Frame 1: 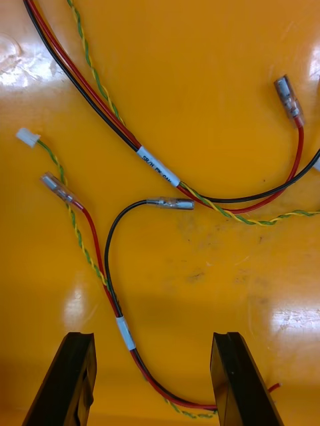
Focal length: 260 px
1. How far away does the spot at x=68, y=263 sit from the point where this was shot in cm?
13.9
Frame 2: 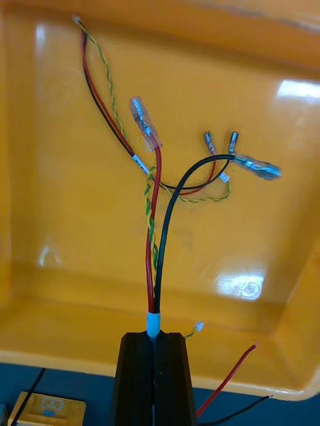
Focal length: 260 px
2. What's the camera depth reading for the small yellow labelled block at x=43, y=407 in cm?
142.7
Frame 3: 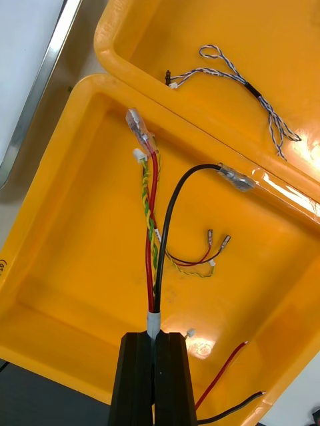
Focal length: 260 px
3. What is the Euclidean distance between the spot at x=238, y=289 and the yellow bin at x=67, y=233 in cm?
22.3
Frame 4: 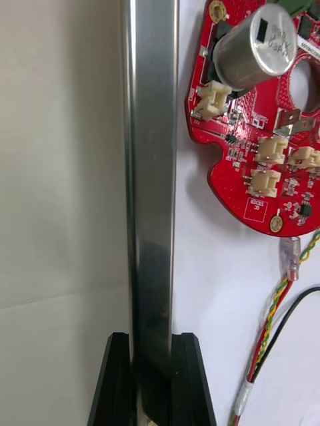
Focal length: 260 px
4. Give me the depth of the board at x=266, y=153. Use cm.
12.0
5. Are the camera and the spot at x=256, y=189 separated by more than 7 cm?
yes
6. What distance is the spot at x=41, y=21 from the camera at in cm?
8.6
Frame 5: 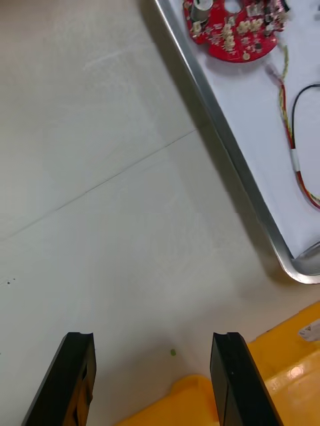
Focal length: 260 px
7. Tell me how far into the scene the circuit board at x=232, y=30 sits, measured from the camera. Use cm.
22.8
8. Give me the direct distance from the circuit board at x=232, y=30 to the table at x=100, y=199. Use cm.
19.1
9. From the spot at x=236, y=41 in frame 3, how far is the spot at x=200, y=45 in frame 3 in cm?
3.5
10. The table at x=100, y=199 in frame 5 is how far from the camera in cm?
24.8
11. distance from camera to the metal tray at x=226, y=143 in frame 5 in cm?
24.5
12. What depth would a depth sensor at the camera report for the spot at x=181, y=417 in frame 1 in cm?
16.6
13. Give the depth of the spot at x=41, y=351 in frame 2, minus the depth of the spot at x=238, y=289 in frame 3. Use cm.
-9.5
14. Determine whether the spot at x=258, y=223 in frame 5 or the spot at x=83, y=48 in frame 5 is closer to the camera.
spot at x=83, y=48 in frame 5
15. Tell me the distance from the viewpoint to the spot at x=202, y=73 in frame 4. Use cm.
10.5
